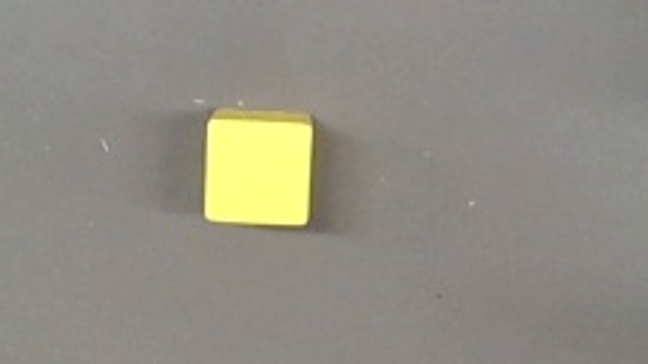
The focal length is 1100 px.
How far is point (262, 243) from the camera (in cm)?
58.2
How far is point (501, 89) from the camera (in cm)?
56.9
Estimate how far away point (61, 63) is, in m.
0.568
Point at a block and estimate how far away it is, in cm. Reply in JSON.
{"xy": [260, 172], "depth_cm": 52.6}
